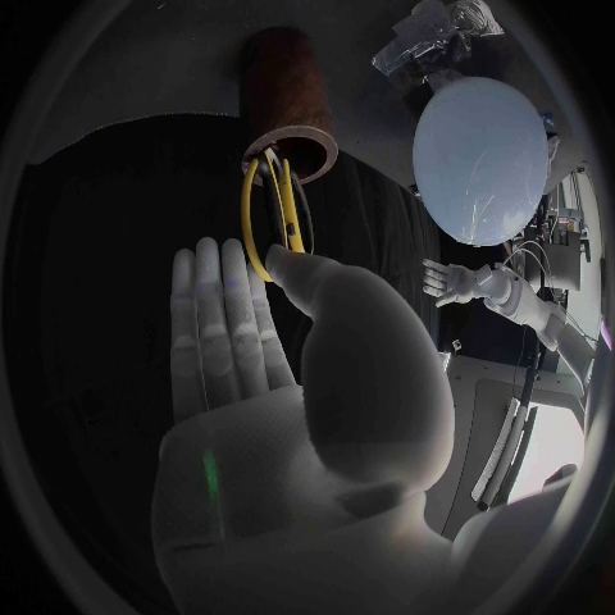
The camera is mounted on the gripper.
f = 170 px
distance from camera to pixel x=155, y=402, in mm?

It's roughly 385 millimetres from the lens.

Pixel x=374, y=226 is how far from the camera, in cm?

About 92.1 centimetres.

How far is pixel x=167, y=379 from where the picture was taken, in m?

0.408 metres.

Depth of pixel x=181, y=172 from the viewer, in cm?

Pixel x=181, y=172 sits about 37.7 centimetres away.

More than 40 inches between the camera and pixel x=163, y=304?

no

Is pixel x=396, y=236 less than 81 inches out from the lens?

yes

